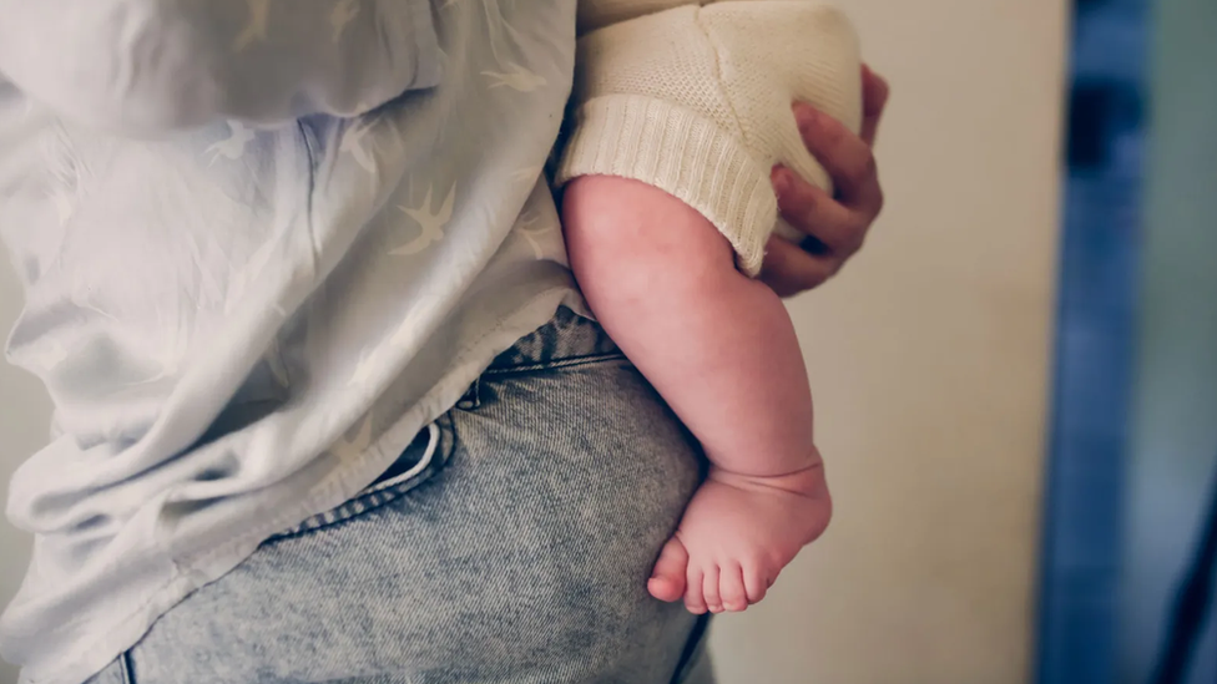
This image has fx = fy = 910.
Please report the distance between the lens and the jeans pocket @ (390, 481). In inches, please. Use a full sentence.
From the viewpoint of this photo, the jeans pocket @ (390, 481) is 14 in away.
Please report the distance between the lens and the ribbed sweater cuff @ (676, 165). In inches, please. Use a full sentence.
From the viewpoint of this photo, the ribbed sweater cuff @ (676, 165) is 15 in away.
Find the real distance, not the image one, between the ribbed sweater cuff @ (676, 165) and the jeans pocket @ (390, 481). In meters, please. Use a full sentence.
As the crow flies, the ribbed sweater cuff @ (676, 165) to the jeans pocket @ (390, 481) is 0.17 m.
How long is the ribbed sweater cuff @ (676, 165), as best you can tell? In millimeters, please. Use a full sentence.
The physical length of the ribbed sweater cuff @ (676, 165) comes to roughly 95 mm.
